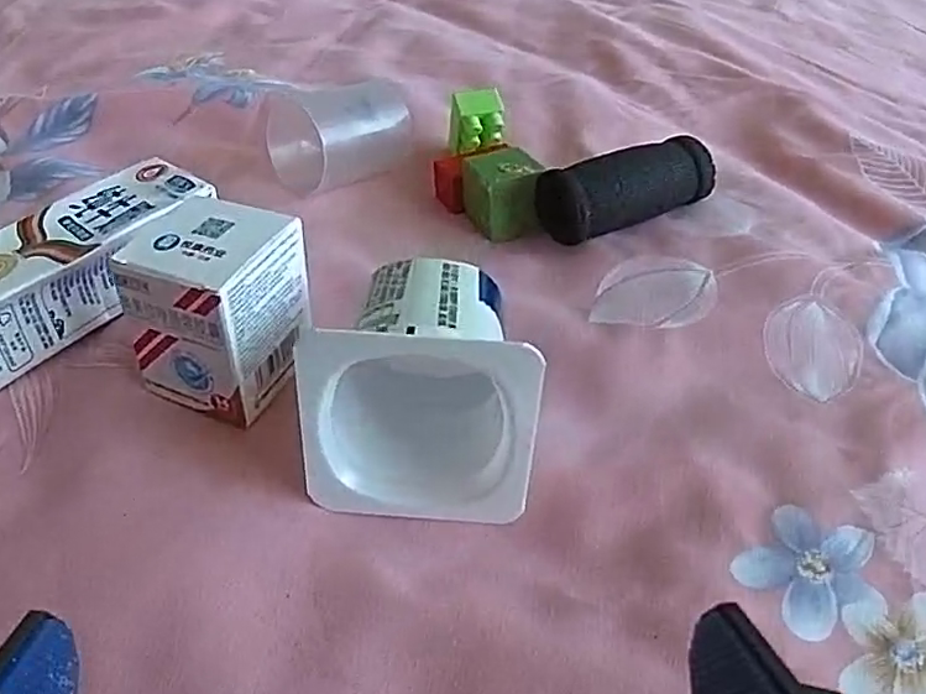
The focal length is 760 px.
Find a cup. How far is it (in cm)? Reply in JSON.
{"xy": [331, 137], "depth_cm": 31.9}
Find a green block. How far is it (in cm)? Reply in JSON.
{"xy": [497, 177], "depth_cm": 30.4}
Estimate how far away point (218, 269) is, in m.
0.21
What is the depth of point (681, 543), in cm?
19.9
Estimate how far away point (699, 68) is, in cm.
42.9
